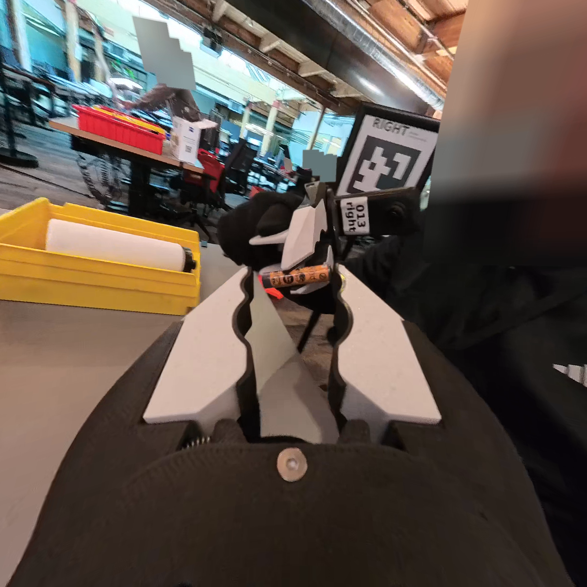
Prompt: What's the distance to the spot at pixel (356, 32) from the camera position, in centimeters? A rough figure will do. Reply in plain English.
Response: Along the camera's viewing axis, the spot at pixel (356, 32) is 325 centimeters out.

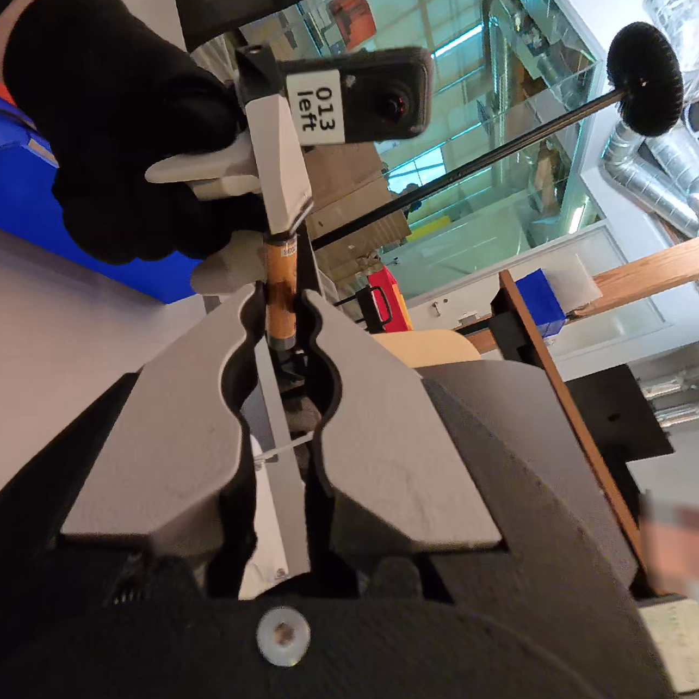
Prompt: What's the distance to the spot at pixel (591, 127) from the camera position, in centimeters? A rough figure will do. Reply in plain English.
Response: Along the camera's viewing axis, the spot at pixel (591, 127) is 358 centimeters out.

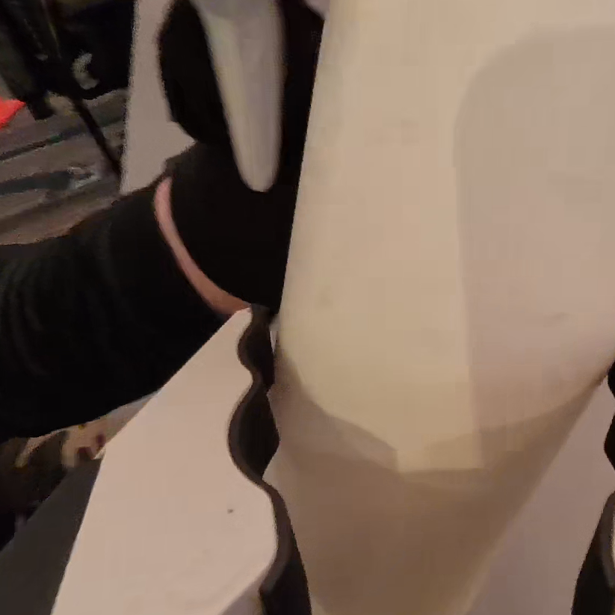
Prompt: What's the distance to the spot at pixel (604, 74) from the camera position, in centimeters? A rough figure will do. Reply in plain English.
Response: Along the camera's viewing axis, the spot at pixel (604, 74) is 7 centimeters out.

